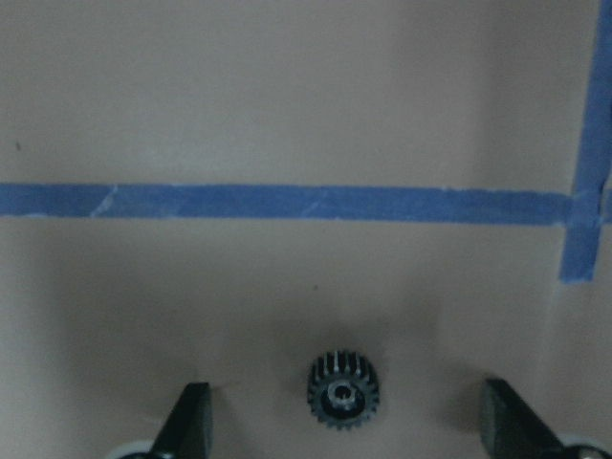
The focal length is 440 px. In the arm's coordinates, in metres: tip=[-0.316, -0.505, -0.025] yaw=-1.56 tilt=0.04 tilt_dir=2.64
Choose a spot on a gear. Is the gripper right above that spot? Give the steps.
Gear: pixel (342, 382)
Where the gripper would land: (342, 390)
Error right in the picture ≈ -0.002 m
Error up in the picture ≈ 0.015 m
Picture right, in the arm's axes = (cos(yaw), sin(yaw)) = (cos(-1.56), sin(-1.56)) = (0.011, -1.000)
Picture up, in the arm's axes = (-sin(yaw), cos(yaw)) = (1.000, 0.011)
Move = error right × picture right + error up × picture up = -0.002 × (0.011, -1.000) + 0.015 × (1.000, 0.011) = (0.015, 0.002) m
Target = tip + move = (-0.316, -0.505) + (0.015, 0.002) = (-0.301, -0.503) m
Length of the move = √(0.015² + 0.002²) = 0.015 m
Lined up (within 0.02 m)? 0.015 < 0.02, so yes
